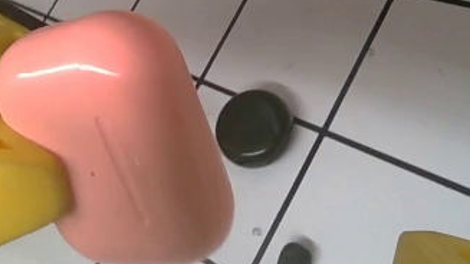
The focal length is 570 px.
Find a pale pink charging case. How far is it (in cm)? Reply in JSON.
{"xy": [97, 86], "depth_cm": 10.7}
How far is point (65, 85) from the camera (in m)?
0.110
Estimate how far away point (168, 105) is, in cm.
10.8
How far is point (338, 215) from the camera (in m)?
0.308
